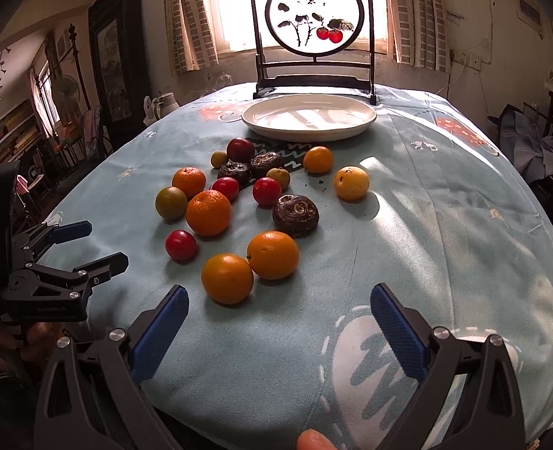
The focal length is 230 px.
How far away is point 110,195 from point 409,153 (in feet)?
1.618

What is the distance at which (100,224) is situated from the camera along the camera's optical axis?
25.9cm

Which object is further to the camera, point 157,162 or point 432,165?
point 157,162

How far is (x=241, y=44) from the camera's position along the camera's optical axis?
1.015m

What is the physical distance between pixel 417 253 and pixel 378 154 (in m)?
0.185

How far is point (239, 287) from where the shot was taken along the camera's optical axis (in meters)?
0.152

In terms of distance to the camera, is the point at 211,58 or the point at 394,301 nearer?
the point at 394,301

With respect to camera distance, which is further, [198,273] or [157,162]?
[157,162]

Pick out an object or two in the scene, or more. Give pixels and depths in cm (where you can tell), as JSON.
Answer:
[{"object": "round painted screen", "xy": [314, 20]}, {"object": "empty white plate", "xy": [309, 117], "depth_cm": 42.2}, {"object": "tablecloth", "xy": [448, 239], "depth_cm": 17.0}]

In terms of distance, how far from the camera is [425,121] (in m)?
0.383

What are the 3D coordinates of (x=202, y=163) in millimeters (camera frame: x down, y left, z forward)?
(-98, 118, 340)

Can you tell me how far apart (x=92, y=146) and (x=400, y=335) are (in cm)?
224.3

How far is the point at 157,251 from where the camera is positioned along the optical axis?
0.697 feet

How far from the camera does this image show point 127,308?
156 millimetres

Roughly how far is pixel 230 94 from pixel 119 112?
136.1cm

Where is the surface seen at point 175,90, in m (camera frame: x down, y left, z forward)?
(-0.981, 0.745, 1.332)

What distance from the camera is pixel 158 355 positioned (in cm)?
7.3

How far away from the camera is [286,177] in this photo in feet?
0.835
